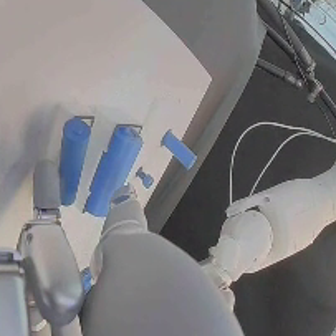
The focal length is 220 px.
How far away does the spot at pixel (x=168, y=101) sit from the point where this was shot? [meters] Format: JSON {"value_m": 0.249}
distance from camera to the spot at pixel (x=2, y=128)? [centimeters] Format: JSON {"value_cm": 8.8}
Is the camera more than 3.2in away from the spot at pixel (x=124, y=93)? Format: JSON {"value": true}
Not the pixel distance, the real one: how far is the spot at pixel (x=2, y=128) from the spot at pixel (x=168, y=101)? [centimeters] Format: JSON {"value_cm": 18.3}
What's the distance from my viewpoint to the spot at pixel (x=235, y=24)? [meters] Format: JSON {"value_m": 0.334}
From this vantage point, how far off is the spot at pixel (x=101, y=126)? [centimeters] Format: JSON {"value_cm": 14.2}
